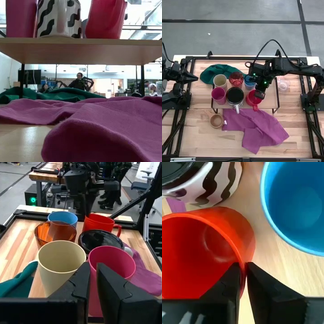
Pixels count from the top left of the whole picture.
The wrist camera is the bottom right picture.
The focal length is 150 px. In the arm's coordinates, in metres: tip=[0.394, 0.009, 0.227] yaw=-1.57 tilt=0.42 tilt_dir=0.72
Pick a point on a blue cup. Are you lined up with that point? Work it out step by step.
Blue cup: at (313, 207)
Spot straight below the gripper: (257, 254)
Gap right in the picture ~ 0.064 m
Gap up in the picture ~ 0.058 m
Picture right, in the arm's axes = (cos(yaw), sin(yaw)) = (cos(-1.57), sin(-1.57)) = (0.001, -1.000)
Picture up, in the arm's axes = (-sin(yaw), cos(yaw)) = (1.000, 0.001)
Move = gap right * picture right + gap up * picture up = 0.064 * (0.001, -1.000) + 0.058 * (1.000, 0.001) = (0.058, -0.064) m
Goal = tip + move = (0.394, 0.009) + (0.058, -0.064) = (0.452, -0.055) m
Length of the move = sqrt(0.058**2 + (-0.064)**2) = 0.086 m
Lined up (within 0.02 m)? 0.086 >= 0.02, so no
